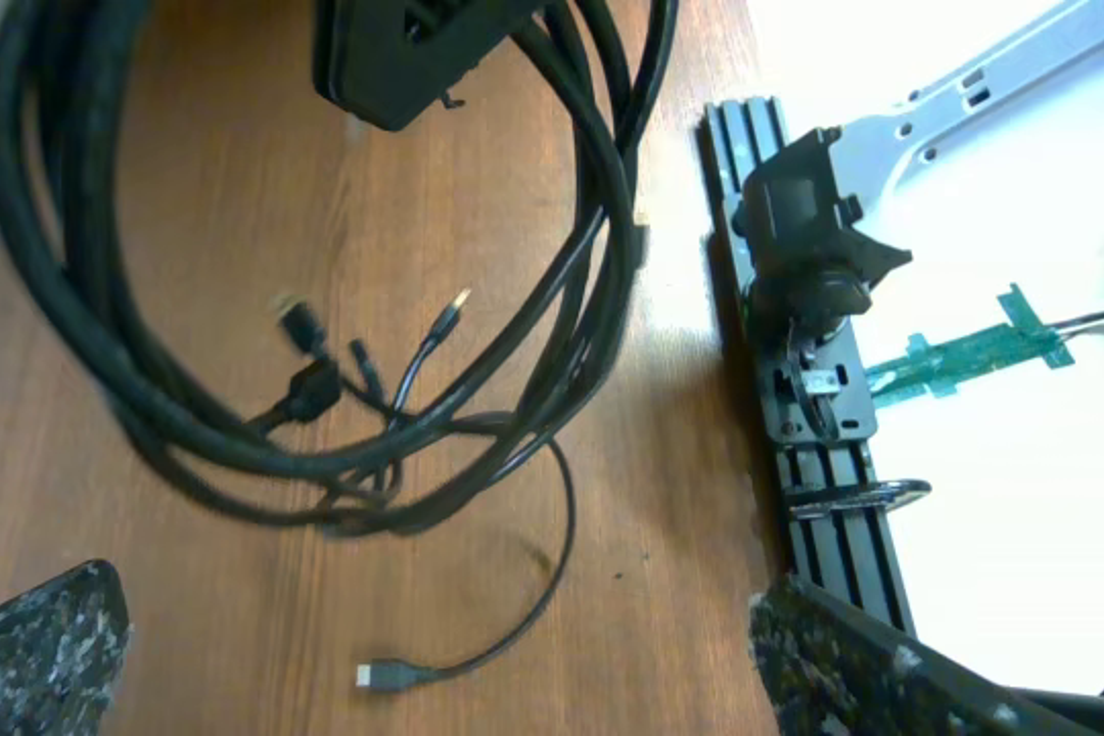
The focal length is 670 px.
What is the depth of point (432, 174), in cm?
61.5
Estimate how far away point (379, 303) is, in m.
0.572
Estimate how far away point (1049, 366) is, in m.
0.454
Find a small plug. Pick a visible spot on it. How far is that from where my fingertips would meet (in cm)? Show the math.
Where the fingertips would meet: pixel (448, 604), depth ≈ 9.5 cm
Small plug: pixel (387, 675), depth ≈ 45.2 cm
Forward = object depth - fingertip depth = 45.2 - 9.5 = 35.7 cm
Right of the fingertips ≈ -4.5 cm
Down from the fingertips ≈ 17.6 cm
Distance = √(forward² + right² + down²) = √(35.7² + (-4.5)² + 17.6²) = 40.1 cm
